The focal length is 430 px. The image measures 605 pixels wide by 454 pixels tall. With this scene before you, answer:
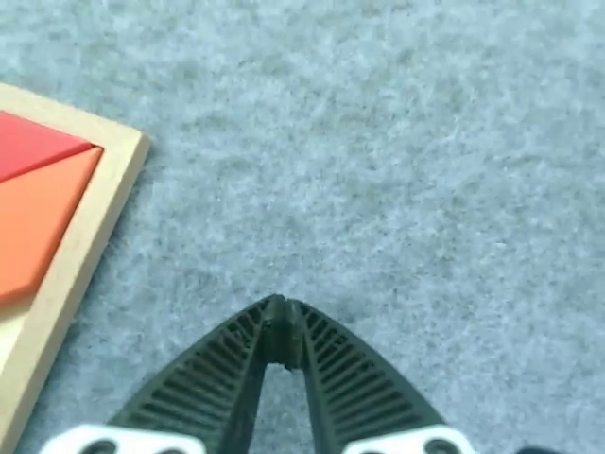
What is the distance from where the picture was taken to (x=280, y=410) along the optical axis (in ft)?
0.434

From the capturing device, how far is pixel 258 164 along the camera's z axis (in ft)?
0.482

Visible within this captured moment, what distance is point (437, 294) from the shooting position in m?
0.140

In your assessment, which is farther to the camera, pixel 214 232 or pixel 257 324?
pixel 214 232

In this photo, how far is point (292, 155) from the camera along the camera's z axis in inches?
5.81

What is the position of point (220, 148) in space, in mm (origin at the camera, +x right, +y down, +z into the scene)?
(-32, -27, 148)

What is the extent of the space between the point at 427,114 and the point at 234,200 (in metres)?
0.074

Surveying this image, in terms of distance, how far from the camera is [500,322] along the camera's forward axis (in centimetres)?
13.8

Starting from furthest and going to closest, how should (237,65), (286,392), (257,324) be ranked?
(237,65) > (286,392) > (257,324)

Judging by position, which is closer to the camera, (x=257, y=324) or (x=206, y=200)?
(x=257, y=324)

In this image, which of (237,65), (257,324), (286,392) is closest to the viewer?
(257,324)

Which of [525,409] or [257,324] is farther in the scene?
[525,409]

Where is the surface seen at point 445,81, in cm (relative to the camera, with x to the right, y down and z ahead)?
(4.7, -5.2, 15.2)

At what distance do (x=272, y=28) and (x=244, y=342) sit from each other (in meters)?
0.113

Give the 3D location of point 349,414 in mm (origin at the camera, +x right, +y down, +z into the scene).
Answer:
(7, 37, 83)

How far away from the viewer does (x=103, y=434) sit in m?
0.073

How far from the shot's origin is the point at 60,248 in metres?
0.133

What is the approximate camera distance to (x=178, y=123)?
0.491ft

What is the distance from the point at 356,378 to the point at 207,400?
0.104 ft

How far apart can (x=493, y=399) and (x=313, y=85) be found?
4.73 inches

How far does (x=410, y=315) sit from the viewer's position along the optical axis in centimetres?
13.8

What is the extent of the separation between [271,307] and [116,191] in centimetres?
6.5

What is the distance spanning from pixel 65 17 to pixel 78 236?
0.085 m
